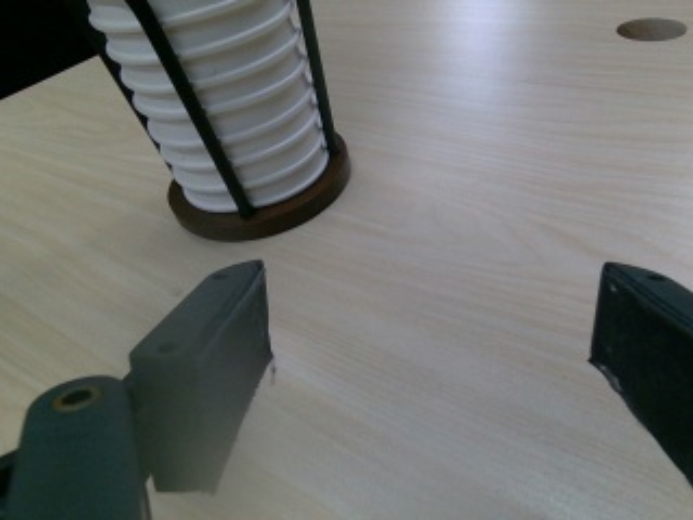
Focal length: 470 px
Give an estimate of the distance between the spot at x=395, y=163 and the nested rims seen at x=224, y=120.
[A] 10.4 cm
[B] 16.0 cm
A
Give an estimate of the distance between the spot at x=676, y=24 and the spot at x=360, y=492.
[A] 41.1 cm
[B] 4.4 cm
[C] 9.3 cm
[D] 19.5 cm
A
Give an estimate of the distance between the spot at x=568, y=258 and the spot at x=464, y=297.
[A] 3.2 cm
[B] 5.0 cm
B
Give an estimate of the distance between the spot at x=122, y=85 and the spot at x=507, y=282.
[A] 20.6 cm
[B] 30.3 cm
A
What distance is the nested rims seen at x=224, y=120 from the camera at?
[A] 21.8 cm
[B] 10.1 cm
A
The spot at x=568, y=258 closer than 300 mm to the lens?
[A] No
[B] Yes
B
